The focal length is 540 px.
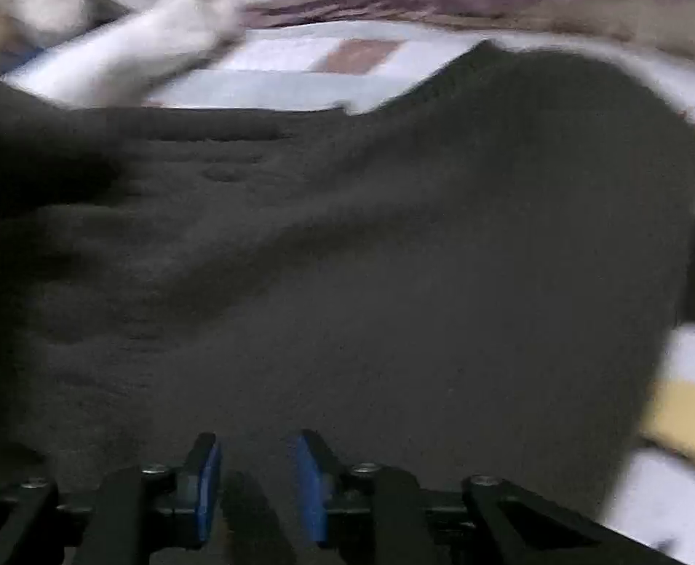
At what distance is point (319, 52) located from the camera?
473mm

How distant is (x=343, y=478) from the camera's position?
9.8 cm

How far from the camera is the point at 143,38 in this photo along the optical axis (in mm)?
515

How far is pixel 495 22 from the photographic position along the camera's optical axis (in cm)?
42.2

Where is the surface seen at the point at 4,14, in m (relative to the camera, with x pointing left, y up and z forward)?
(0.537, 0.460, 0.667)

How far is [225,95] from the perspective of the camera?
469 mm

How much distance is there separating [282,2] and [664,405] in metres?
0.584

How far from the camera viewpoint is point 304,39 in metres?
0.509

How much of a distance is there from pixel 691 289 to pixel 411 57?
0.975ft

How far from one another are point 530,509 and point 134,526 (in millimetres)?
63

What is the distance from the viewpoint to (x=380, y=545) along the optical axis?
6.8 centimetres

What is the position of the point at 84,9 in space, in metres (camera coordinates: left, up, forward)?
(0.401, 0.454, 0.709)

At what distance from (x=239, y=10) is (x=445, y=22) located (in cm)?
26.8

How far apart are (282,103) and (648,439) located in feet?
1.194

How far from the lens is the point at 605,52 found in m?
0.347

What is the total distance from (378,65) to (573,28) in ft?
0.563

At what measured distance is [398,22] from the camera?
47.6cm

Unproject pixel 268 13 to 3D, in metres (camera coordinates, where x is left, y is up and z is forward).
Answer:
(0.085, 0.330, 0.593)
